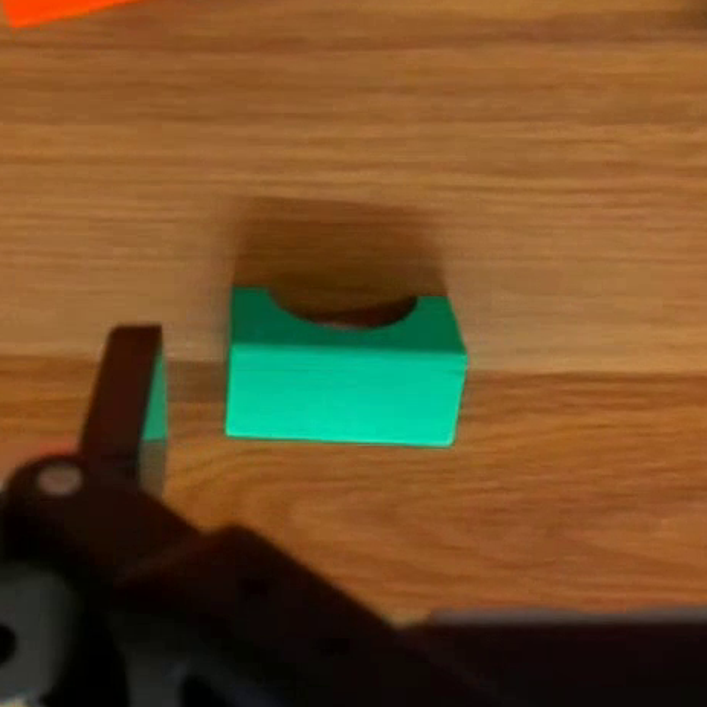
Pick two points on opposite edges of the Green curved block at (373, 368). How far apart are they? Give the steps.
Real size: about 5.9 cm
Edge pixels: (228, 361), (464, 373)
Size in the image = sqrt((464 - 228)^2 + (373 - 361)^2) = 236 px
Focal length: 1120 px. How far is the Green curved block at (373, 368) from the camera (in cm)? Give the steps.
Depth = focal length * real size / size in the image = 1120 * 5.9 / 236 = 28.0 cm
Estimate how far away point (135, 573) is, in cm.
9.6
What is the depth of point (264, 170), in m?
0.286
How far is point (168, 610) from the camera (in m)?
0.090
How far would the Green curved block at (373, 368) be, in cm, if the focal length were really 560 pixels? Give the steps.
Depth = focal length * real size / size in the image = 560 * 5.9 / 236 = 14.0 cm
